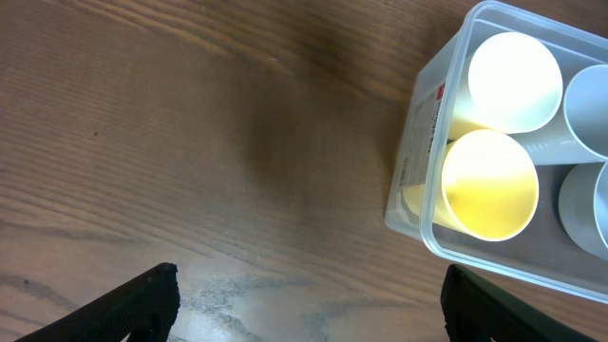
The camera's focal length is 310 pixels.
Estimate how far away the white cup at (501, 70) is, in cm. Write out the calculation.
True size: about 7.3 cm
Edges: (498, 34), (508, 133)
Size in pixels = sqrt((508 - 498)^2 + (133 - 34)^2) = 100 px
Distance from the camera = focal length * true size / size in pixels = 310 * 7.3 / 100 = 22.6 cm
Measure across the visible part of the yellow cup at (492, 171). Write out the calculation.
True size: about 7.6 cm
Edges: (479, 238), (500, 133)
Size in pixels = sqrt((500 - 479)^2 + (238 - 133)^2) = 107 px
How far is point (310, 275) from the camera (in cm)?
27.7
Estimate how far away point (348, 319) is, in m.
0.277
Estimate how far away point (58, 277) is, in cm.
25.0
